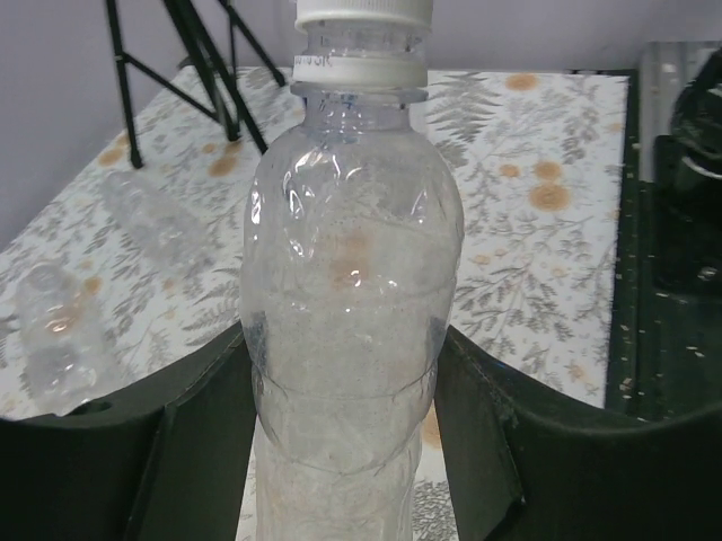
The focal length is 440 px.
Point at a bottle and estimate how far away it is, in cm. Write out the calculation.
Location: (73, 369)
Endpoints: (26, 349), (99, 319)
Size in the image = sqrt((99 - 26)^2 + (349 - 319)^2) = 79 px
Real size ≈ 8.1 cm
Depth = focal length * real size / size in the image = 440 * 8.1 / 79 = 45.1 cm
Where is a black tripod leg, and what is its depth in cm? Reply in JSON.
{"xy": [137, 163], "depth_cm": 61.7}
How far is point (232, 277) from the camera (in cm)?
46.7
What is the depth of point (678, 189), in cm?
38.8
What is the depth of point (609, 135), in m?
0.492
